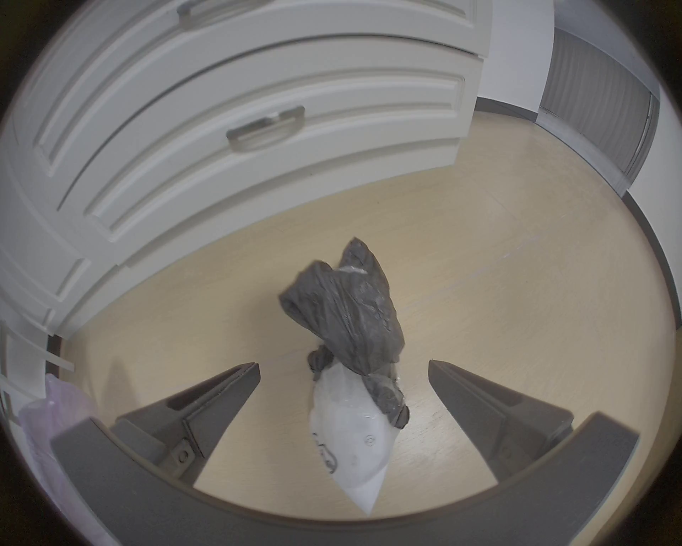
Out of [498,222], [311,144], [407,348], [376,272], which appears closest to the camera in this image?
[376,272]

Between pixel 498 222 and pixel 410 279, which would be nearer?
pixel 410 279

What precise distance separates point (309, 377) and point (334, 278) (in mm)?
133

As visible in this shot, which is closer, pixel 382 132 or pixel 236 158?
pixel 236 158

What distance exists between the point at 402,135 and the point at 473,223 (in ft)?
0.68

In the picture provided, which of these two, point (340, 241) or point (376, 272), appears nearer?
point (376, 272)

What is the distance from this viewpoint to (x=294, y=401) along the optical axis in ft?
0.60

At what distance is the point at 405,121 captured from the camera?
25.1 centimetres

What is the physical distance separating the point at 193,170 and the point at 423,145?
0.41 meters

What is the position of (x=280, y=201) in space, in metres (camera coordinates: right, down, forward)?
(-0.112, -0.131, 0.316)

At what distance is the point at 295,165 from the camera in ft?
0.86

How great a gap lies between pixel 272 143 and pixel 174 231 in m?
0.24

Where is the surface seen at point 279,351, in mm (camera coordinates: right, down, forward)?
(-78, 98, 214)

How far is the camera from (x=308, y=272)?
133 mm

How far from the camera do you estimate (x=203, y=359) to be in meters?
0.21

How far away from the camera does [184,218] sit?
0.25m

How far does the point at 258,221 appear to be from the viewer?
13.17 inches

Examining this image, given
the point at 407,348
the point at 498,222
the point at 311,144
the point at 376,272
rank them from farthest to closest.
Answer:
the point at 498,222
the point at 311,144
the point at 407,348
the point at 376,272

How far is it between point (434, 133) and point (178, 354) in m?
0.60

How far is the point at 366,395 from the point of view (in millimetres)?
124

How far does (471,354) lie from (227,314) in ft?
1.11

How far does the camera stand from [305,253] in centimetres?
28.7

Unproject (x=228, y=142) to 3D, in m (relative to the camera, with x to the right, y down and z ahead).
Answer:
(-0.152, -0.177, 0.192)
